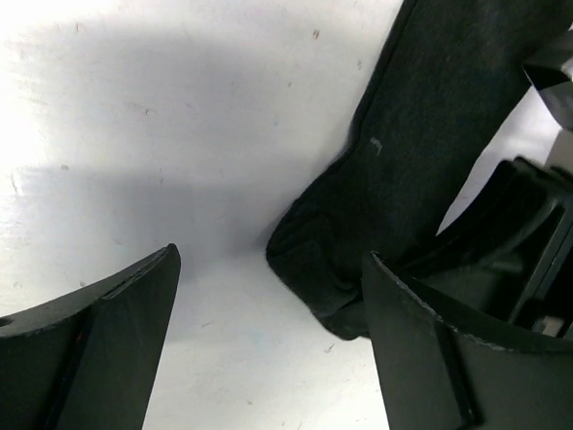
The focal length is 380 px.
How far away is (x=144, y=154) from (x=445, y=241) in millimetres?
149

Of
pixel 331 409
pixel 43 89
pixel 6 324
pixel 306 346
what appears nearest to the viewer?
pixel 6 324

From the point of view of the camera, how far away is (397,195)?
202 mm

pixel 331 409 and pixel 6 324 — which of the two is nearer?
pixel 6 324

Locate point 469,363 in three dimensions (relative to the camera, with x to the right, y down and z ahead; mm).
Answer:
(30, 25, 63)

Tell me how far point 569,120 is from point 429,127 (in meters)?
0.06

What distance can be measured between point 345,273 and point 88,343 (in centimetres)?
14.1

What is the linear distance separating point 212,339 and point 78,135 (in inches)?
4.66

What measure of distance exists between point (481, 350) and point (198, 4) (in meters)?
0.14

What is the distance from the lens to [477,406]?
0.203 feet

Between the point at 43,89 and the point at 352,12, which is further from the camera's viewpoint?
the point at 352,12

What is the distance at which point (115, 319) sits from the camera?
95 millimetres

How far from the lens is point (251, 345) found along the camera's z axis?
0.21m

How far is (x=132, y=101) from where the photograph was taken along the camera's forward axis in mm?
139

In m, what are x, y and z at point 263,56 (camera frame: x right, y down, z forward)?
(-0.009, -0.064, 0.153)

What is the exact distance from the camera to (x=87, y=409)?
8.2cm

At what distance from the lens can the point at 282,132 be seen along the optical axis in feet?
0.56

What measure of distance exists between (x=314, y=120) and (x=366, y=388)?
0.20 m

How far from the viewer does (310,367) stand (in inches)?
9.47

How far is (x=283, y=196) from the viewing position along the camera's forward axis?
0.599 feet

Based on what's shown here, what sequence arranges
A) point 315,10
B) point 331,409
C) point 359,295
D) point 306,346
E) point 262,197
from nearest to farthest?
point 315,10
point 262,197
point 359,295
point 306,346
point 331,409

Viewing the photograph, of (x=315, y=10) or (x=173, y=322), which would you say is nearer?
(x=315, y=10)

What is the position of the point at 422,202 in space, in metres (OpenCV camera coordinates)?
(0.076, -0.007, 0.212)
